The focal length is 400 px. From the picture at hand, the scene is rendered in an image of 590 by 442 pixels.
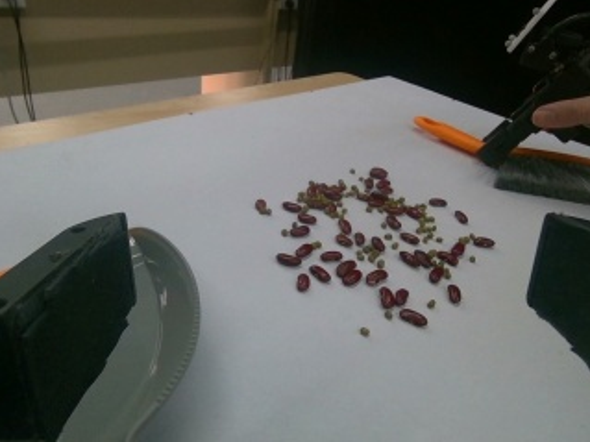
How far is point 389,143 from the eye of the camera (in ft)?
1.499

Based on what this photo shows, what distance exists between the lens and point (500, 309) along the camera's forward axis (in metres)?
0.255

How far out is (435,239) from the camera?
312mm

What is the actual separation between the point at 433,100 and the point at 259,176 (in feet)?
1.260

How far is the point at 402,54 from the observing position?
1.134 metres

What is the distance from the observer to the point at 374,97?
597 millimetres

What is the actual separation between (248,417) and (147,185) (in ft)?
0.692

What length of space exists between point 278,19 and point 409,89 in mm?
1344

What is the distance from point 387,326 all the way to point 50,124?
0.406m

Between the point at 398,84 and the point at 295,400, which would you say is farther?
the point at 398,84

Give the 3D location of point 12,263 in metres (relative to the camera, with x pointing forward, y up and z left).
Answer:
(0.235, -0.025, 0.169)

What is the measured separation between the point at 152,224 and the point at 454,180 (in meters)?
0.287

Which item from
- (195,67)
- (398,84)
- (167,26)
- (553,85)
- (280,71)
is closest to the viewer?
(553,85)

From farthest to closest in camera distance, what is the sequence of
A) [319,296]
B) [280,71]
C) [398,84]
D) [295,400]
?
[280,71], [398,84], [319,296], [295,400]

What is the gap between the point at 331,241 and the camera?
0.294 metres

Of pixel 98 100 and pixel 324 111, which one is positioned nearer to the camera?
pixel 324 111

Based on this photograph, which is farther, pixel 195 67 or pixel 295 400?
pixel 195 67

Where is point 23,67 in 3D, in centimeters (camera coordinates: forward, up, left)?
(128.8, 50.3, 89.0)

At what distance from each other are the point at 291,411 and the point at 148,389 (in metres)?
0.064

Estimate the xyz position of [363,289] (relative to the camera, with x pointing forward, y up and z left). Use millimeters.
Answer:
(256, -43, -43)

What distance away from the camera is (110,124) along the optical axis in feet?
1.458

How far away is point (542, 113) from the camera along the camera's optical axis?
369 millimetres

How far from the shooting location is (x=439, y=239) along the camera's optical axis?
12.14 inches
